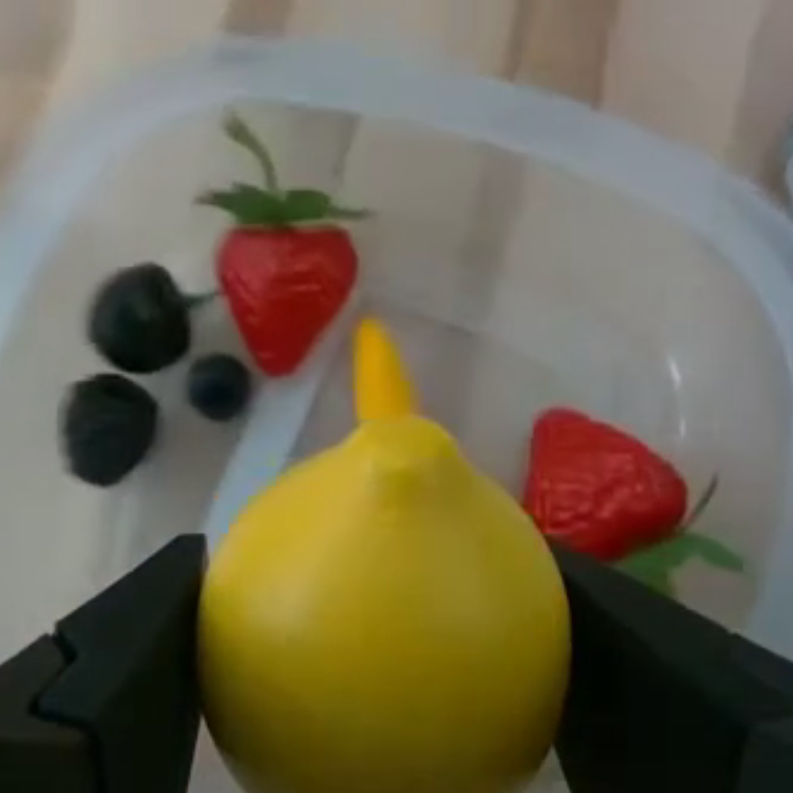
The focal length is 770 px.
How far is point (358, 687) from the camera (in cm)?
7.2
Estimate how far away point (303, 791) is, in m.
0.078
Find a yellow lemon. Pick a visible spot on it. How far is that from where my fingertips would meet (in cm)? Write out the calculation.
Where the fingertips would meet: at (364, 570), depth: about 11.0 cm
Yellow lemon: at (384, 632), depth: about 7.1 cm
Ahead = object depth - fingertip depth = 7.1 - 11.0 = -3.9 cm
Right of the fingertips: about -0.2 cm
Down from the fingertips: about -0.1 cm
Straight-line distance = sqrt(ahead^2 + right^2 + down^2) = sqrt((-3.9)^2 + (-0.2)^2 + (-0.1)^2) = 3.9 cm
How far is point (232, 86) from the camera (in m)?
0.213
